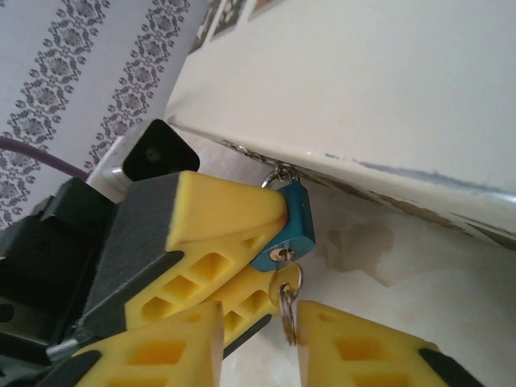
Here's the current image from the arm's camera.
Question: I need the approach-axis distance from the fingertips to the padlock at x=294, y=242.
Answer: 1.5 centimeters.

Question: Right or left: which way to slide the gripper toward the padlock at x=294, y=242?
A. right
B. left
Answer: A

Question: Where is the padlock at x=294, y=242 vertically relative to where my hand is pointing, in the wrist camera image?
Answer: Up 1.6 centimeters.

